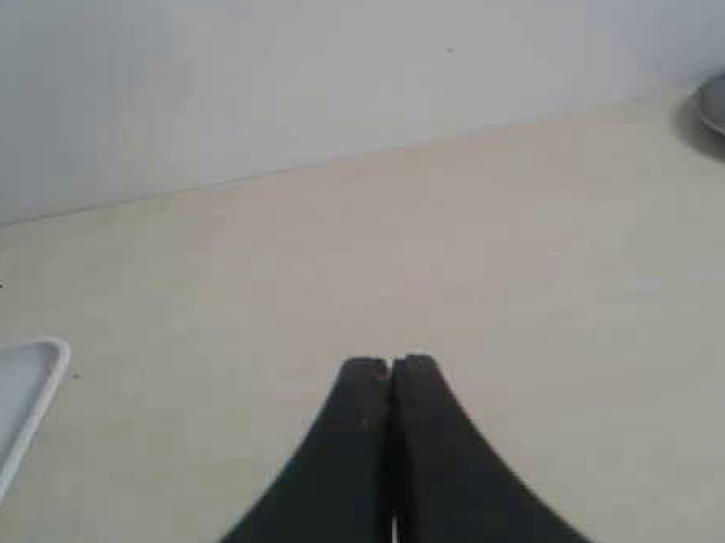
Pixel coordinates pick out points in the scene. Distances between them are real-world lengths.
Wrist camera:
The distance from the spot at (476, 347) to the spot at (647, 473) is 11.8cm.
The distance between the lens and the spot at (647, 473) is 36.0cm.
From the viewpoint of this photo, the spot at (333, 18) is 61.3cm away.
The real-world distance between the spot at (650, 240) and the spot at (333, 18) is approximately 29.4cm.
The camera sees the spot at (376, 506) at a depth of 8.5cm.
